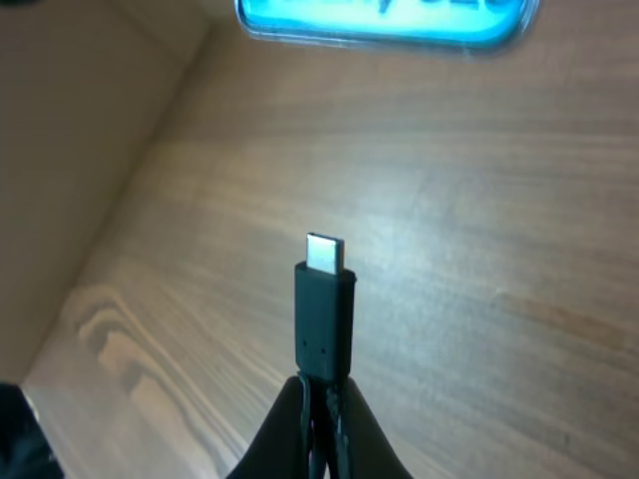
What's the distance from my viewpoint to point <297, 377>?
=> About 9.0 centimeters.
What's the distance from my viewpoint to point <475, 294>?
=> About 34.5 centimeters.
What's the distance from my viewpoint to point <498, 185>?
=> About 36.9 centimeters.
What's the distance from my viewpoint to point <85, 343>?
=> About 69.1 centimeters.
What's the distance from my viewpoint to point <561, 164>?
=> About 34.4 centimeters.
